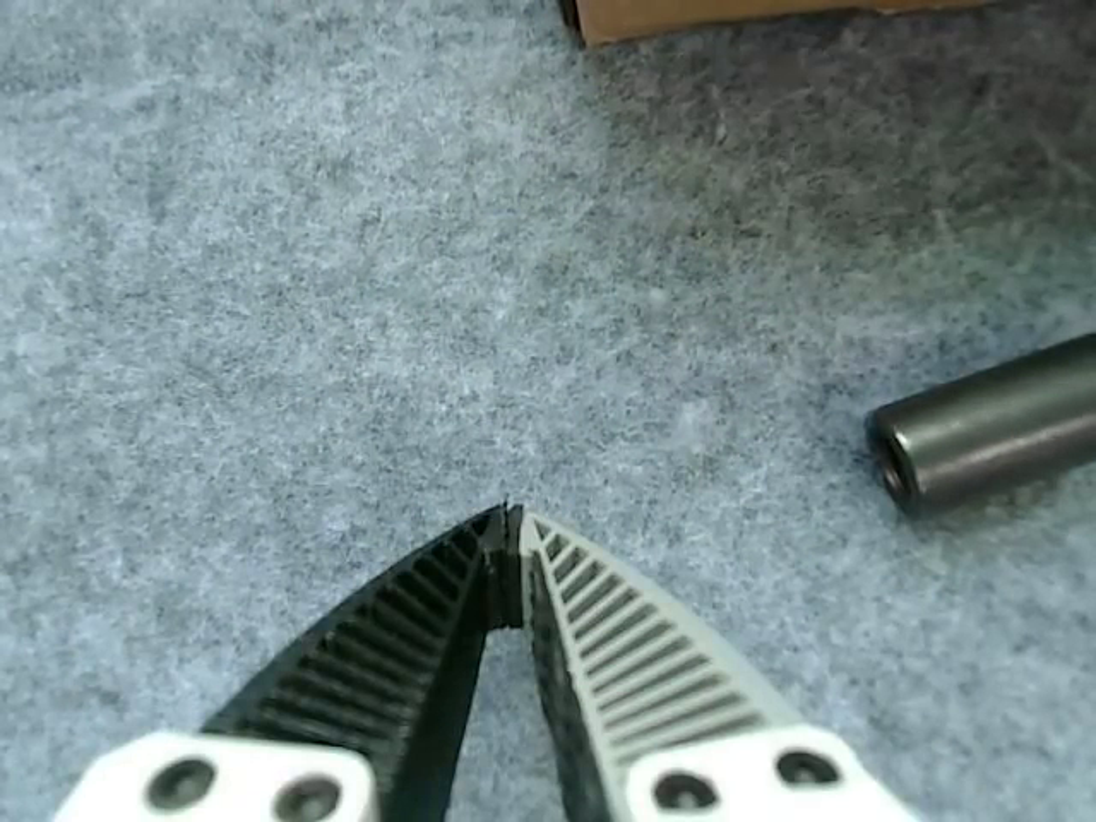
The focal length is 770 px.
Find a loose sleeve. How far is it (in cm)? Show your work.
Location: (995, 437)
Endpoints: (976, 373), (1015, 485)
Size in pixels = √((1015 - 976)² + (485 - 373)²) = 119 px
Physical size ≈ 1.7 cm
Distance from the camera = focal length × physical size / size in pixels = 770 × 1.7 / 119 = 11.0 cm
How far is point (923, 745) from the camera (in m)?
0.121
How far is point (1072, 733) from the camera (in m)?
0.118
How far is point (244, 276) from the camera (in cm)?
14.3
